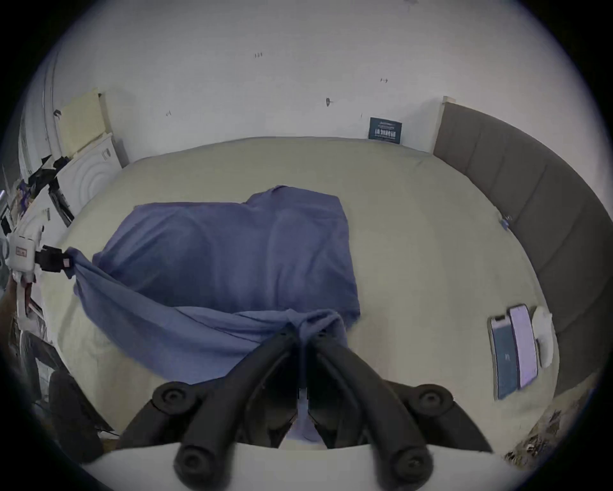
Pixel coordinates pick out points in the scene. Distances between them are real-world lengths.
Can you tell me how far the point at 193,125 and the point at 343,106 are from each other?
2.817ft

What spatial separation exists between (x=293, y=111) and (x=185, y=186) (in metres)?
0.642

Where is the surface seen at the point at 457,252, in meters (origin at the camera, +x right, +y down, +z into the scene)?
(0.294, 0.013, 0.273)

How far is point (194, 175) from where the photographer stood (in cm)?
53.0

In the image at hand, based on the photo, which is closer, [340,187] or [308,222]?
[308,222]

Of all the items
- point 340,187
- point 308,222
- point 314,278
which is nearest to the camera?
point 314,278

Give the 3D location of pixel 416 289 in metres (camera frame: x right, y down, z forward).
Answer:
(0.166, 0.065, 0.237)

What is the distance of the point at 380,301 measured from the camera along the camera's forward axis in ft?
0.751

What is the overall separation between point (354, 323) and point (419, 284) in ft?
0.405

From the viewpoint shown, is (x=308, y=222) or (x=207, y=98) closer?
(x=308, y=222)

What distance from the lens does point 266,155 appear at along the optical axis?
612mm

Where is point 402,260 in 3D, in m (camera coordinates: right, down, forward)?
(0.159, 0.024, 0.272)

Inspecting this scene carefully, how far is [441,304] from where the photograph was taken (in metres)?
0.215

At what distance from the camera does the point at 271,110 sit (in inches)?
29.42

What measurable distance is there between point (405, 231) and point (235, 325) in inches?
12.70

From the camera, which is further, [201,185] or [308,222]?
[201,185]

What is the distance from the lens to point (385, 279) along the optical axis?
0.251 metres

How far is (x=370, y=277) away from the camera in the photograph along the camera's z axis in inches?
10.05

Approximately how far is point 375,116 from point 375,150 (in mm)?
273

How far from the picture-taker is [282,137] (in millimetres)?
804

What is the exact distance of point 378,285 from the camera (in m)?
0.246

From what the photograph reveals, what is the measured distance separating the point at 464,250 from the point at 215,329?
0.435 m

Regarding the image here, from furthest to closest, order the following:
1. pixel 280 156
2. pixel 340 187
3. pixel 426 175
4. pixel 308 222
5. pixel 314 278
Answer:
pixel 280 156 → pixel 426 175 → pixel 340 187 → pixel 308 222 → pixel 314 278
